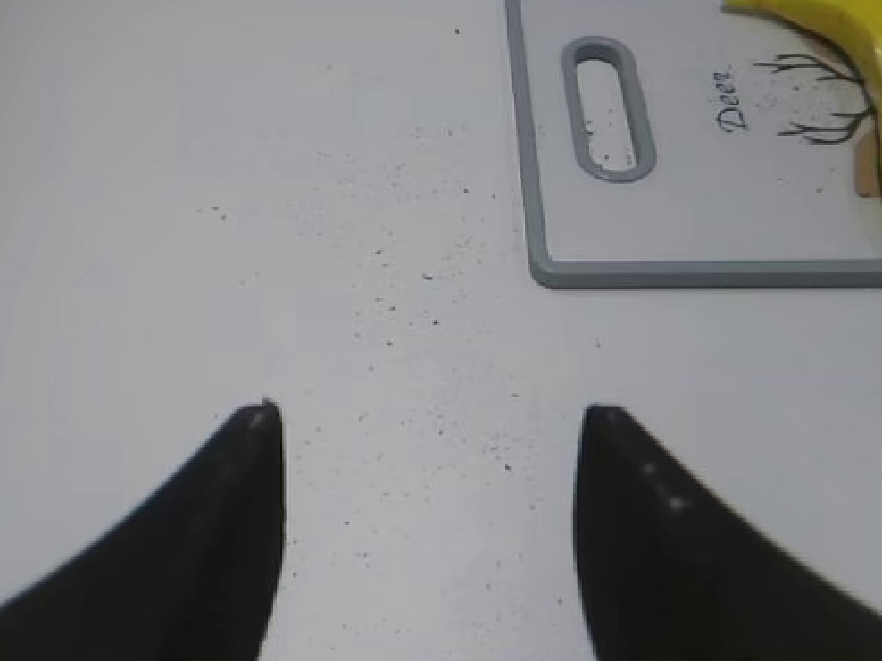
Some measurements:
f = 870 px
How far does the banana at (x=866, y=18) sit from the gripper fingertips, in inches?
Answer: About 17.3 inches.
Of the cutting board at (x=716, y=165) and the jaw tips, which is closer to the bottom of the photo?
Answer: The jaw tips.
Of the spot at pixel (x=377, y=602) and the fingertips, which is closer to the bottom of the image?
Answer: The spot at pixel (x=377, y=602).
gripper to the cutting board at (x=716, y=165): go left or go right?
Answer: Right.
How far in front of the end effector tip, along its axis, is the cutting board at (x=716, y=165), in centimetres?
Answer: About 32.6 centimetres.
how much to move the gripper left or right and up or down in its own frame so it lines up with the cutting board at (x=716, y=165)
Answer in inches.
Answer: Right 5.8 inches, then down 1.9 inches.
